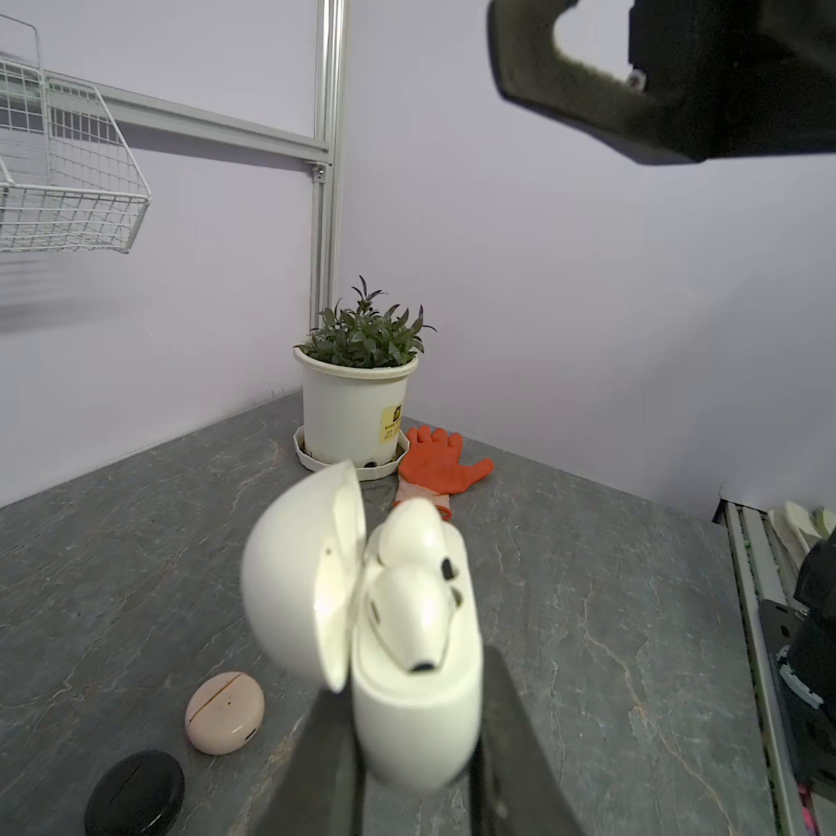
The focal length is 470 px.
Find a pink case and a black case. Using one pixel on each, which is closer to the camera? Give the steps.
Pink case: pixel (226, 712), depth ~ 30.9 cm
Black case: pixel (133, 792), depth ~ 26.5 cm
Depths: 26.5 < 30.9
Closer: black case
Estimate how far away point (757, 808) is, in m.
0.312
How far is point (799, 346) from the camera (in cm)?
60.4
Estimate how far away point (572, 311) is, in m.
0.719
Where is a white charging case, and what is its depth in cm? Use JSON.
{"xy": [416, 694], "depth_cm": 6.5}
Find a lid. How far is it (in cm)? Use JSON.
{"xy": [294, 571], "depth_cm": 7.2}
